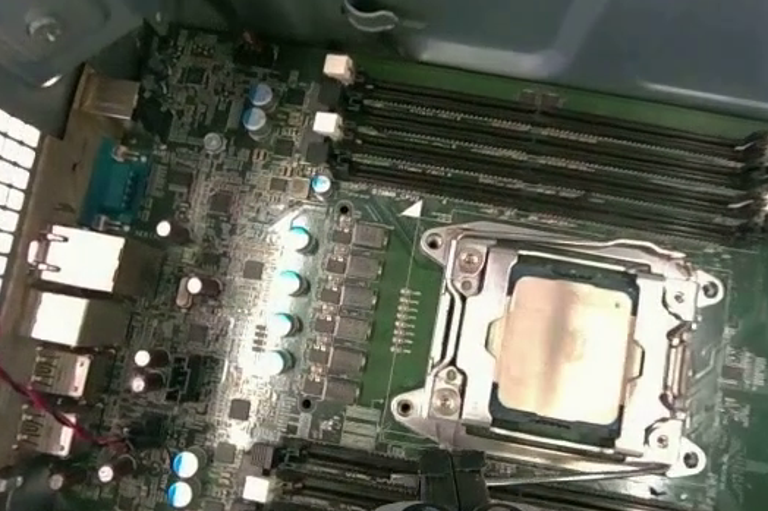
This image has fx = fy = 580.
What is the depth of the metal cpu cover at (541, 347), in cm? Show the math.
True size ≈ 8.2 cm
Opposite edges: (434, 334), (687, 365)
Size in the image = √((687 − 434)² + (365 − 334)²) = 255 px
Distance from the camera = focal length × true size / size in the image = 580 × 8.2 / 255 = 18.7 cm
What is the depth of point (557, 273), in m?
0.193
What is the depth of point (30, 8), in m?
0.132
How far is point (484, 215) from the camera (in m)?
0.198
